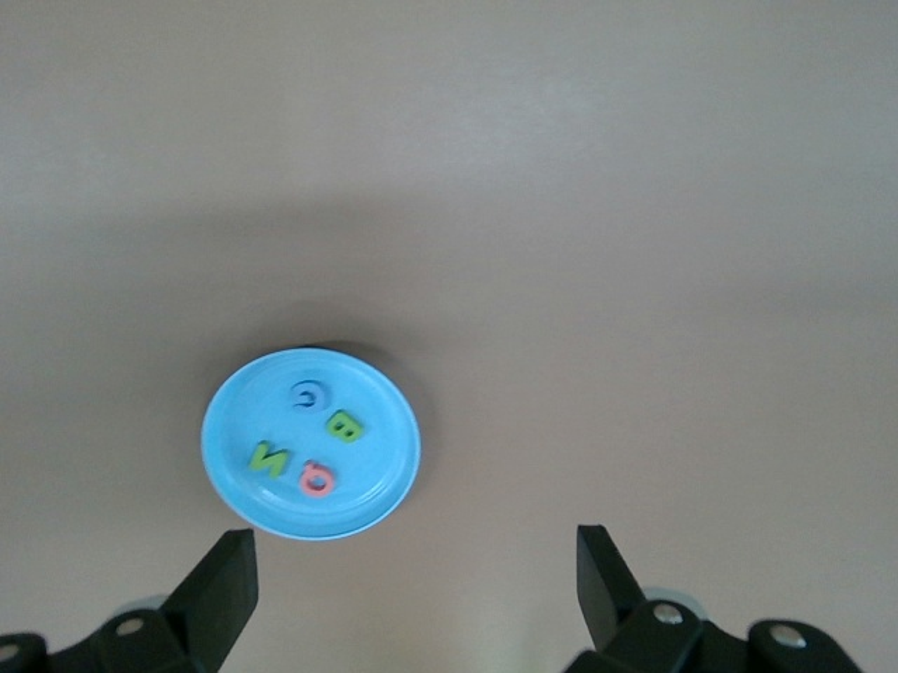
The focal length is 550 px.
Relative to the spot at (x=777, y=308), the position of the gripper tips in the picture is lower.
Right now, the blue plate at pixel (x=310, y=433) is 0.38 meters from the gripper tips.
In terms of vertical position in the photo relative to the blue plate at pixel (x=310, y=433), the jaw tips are further down.
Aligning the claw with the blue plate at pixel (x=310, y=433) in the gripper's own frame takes 0.12 meters to the left and 0.07 meters down.
